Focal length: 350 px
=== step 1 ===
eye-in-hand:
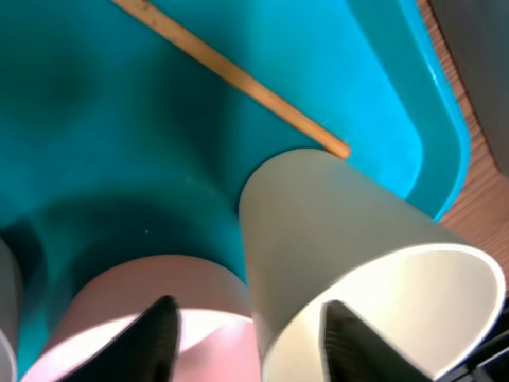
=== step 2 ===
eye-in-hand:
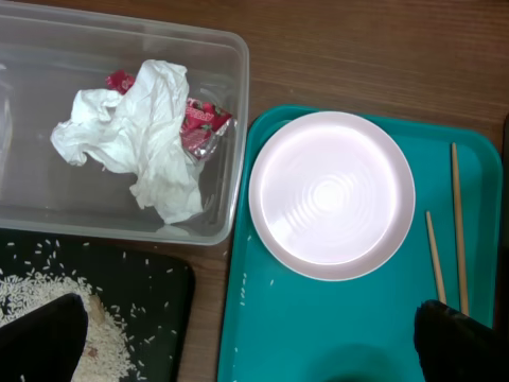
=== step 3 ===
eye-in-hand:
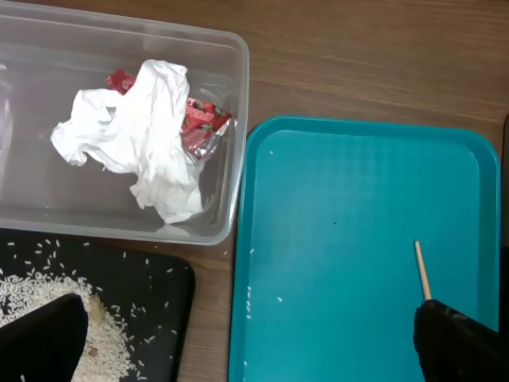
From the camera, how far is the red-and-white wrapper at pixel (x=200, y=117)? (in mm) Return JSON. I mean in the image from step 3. {"value_mm": 363}
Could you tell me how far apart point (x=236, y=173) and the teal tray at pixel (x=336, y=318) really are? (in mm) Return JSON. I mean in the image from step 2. {"value_mm": 208}
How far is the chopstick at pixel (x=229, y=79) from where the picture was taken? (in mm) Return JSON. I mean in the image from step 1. {"value_mm": 131}
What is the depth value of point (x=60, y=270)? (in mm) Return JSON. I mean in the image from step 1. {"value_mm": 160}
